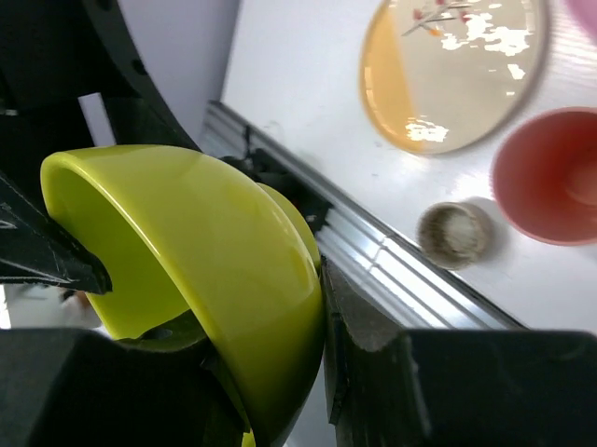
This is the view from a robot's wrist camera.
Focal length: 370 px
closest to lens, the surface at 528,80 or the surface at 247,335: the surface at 247,335
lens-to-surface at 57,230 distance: 12.6 cm
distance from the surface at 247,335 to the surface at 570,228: 26.9 cm
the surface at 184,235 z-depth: 7.7 cm
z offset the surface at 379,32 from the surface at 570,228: 19.4 cm
